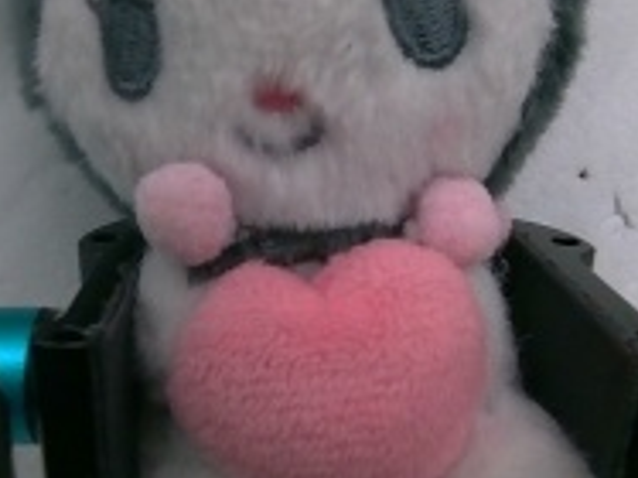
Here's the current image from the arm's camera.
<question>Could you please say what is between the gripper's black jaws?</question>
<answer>A soft plush toy</answer>
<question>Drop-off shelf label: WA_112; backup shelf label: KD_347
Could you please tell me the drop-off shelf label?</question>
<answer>The drop-off shelf label is WA_112.</answer>
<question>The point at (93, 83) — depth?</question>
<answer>About 7.2cm</answer>
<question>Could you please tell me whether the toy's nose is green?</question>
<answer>The toy's nose is actually red, not green.</answer>
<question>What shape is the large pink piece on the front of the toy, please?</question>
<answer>A heart</answer>
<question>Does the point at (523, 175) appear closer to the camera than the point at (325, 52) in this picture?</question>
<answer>No</answer>
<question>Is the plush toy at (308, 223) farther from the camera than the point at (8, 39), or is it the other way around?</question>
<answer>The point at (8, 39)</answer>
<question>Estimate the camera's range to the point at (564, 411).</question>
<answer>About 8.0cm</answer>
